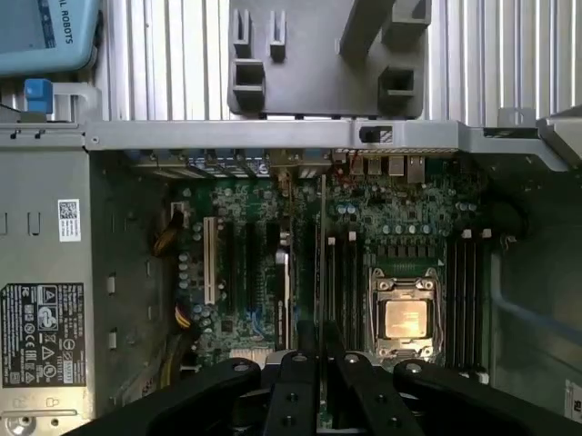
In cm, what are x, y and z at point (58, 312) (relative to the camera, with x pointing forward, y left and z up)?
(21.6, 14.2, -5.6)

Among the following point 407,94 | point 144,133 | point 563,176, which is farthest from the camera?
point 407,94

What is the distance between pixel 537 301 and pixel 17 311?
15.23 inches

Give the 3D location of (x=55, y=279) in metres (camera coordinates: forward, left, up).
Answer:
(0.216, 0.143, -0.035)

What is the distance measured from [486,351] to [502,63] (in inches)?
12.23

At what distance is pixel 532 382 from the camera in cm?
30.8

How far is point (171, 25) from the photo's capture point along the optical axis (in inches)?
14.74

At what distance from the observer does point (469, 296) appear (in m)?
0.368

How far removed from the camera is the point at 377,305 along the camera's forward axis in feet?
1.196

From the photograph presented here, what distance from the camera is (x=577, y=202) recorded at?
0.252 meters

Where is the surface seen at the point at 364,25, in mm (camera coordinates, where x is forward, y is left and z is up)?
(317, -66, 176)

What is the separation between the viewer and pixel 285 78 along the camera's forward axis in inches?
14.84

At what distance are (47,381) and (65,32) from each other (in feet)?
1.031

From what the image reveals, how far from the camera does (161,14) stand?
14.72 inches

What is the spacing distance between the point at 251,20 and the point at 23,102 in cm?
25.4

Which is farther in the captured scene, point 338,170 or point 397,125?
point 338,170

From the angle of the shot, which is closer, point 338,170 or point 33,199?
point 33,199

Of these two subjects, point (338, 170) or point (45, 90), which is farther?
point (338, 170)

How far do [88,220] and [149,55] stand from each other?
0.778ft

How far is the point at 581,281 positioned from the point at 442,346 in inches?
6.09

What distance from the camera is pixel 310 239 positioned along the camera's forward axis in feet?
1.199

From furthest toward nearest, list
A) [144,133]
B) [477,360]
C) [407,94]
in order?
[477,360] > [407,94] > [144,133]

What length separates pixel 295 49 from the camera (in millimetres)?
375
